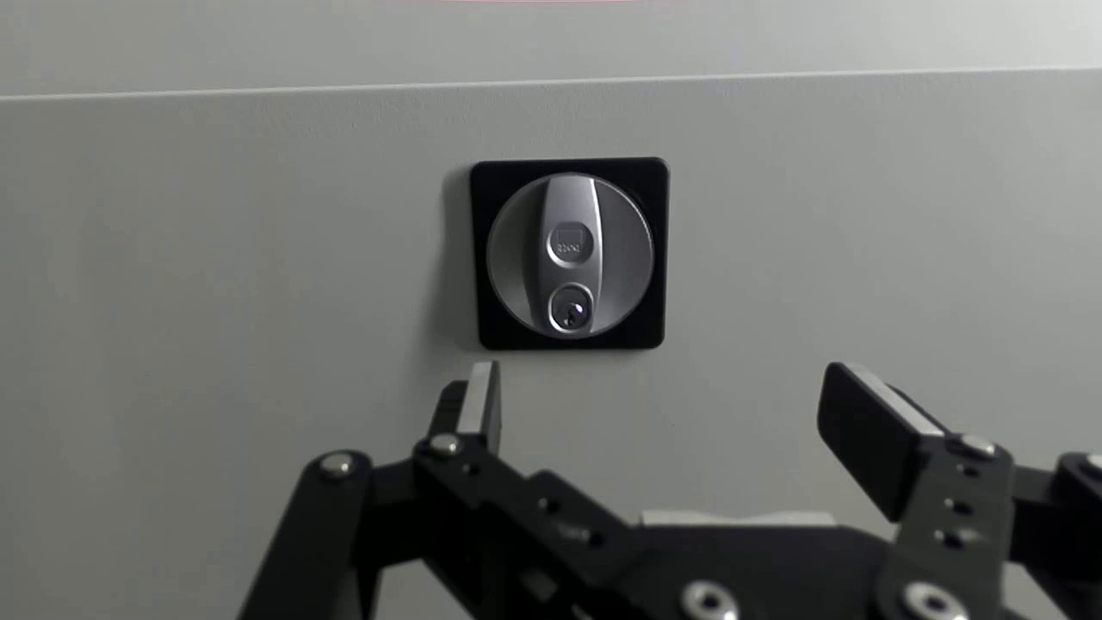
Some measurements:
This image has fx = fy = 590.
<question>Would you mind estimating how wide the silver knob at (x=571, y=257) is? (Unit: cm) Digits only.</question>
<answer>8</answer>
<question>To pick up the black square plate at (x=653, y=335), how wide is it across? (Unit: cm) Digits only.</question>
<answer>9</answer>
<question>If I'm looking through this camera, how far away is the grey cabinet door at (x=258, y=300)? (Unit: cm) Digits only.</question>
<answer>30</answer>
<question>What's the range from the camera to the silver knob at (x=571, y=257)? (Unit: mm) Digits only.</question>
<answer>273</answer>
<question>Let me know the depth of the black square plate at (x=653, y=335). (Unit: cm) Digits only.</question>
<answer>29</answer>
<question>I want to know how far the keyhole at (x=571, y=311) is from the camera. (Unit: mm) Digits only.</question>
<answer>276</answer>
